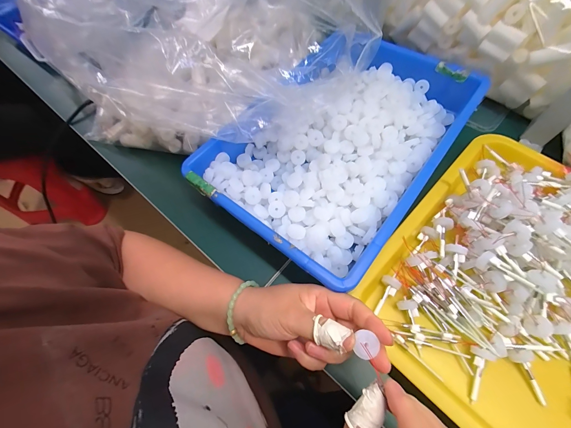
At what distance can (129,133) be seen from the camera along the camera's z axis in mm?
400

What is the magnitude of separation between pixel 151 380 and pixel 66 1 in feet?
1.22

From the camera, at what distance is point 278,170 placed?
14.47 inches

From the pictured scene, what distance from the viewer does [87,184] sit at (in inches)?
42.97

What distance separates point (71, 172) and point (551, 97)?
4.508 ft

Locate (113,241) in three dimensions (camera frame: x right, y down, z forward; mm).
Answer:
(-203, 33, 306)

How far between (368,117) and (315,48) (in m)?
0.12

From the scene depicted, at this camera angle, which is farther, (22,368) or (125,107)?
(125,107)

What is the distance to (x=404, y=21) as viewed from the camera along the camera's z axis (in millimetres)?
412

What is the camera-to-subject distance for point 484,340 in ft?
0.83

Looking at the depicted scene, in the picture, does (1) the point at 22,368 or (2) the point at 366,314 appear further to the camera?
(2) the point at 366,314

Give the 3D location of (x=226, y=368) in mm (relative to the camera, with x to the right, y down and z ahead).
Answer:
(-67, 175, 294)

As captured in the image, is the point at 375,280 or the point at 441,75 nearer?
the point at 375,280

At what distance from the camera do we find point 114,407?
0.582ft

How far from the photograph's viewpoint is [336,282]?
24.6cm

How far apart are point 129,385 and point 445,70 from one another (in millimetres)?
518

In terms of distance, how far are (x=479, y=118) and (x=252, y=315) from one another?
451 millimetres

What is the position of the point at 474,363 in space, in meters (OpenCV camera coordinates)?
(0.184, 0.146, 0.252)

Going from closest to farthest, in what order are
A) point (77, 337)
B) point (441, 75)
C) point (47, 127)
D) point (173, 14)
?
point (77, 337)
point (173, 14)
point (441, 75)
point (47, 127)

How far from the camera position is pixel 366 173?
32.6 centimetres

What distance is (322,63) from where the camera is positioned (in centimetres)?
35.8

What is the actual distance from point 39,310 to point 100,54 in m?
0.30

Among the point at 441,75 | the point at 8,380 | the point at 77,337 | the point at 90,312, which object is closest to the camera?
the point at 8,380
